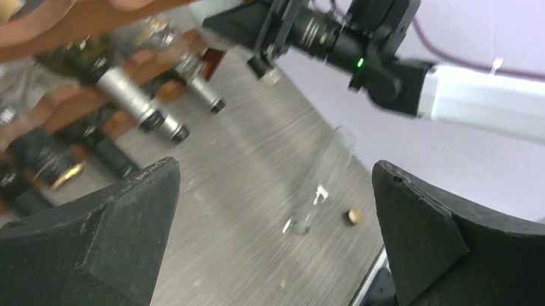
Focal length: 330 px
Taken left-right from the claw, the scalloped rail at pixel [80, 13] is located 12.9 cm to the left.
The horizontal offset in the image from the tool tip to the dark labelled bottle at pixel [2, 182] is 26.1 cm to the left.
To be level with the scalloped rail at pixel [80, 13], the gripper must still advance 11.1 cm.
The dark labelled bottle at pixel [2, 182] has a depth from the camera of 30.5 cm.
